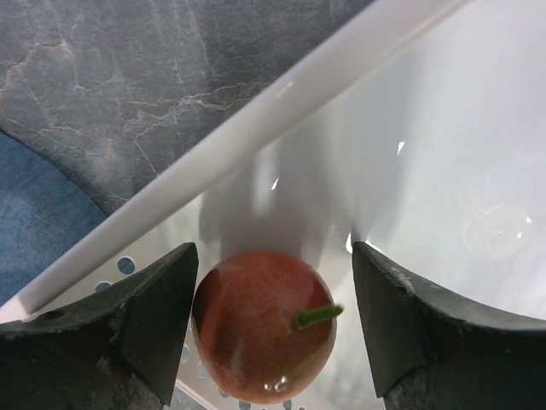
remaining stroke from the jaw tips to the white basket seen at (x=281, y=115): 17 mm
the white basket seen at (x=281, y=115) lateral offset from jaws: right 4 mm
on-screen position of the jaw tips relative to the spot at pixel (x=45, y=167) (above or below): below
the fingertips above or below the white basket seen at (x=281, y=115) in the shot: below
